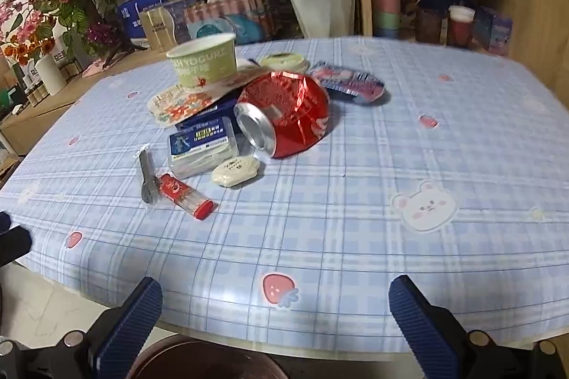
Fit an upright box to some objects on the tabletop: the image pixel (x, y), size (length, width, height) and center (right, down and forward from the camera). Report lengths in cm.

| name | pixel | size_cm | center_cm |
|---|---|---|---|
| white oval packet | [236, 170] | [5.0, 3.0, 1.6] | [-4.9, -1.6, 29.0] |

